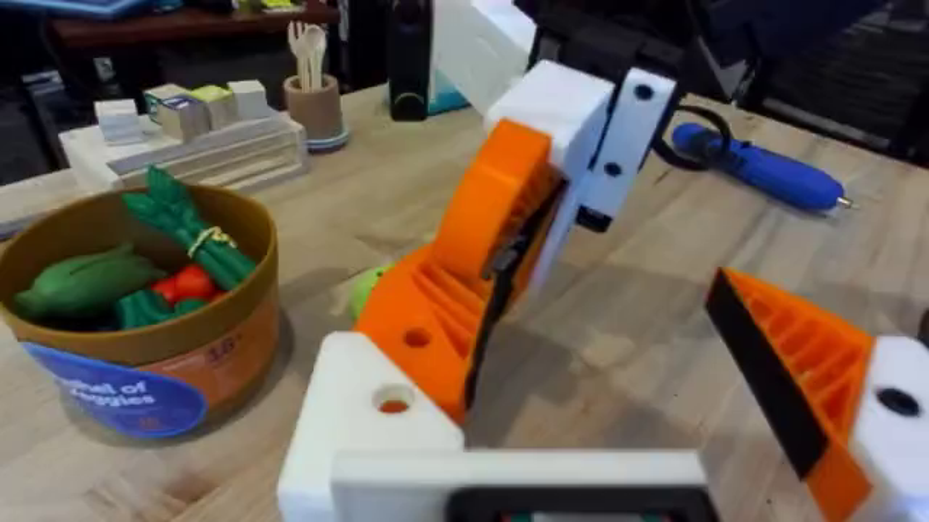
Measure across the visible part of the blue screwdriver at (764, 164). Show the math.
Physical span ≈ 4.2 cm
Edges: (755, 186), (771, 152)
Apparent span = sqrt((771 - 755)^2 + (186 - 152)^2) = 38 px
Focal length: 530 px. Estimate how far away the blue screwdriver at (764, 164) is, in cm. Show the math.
Distance = focal length * physical span / apparent span = 530 * 4.2 / 38 = 58.6 cm
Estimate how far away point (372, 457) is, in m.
0.09
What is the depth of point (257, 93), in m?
0.52
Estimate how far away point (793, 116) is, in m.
1.50
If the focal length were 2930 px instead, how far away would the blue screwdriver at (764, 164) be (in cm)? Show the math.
Distance = focal length * physical span / apparent span = 2930 * 4.2 / 38 = 323.8 cm
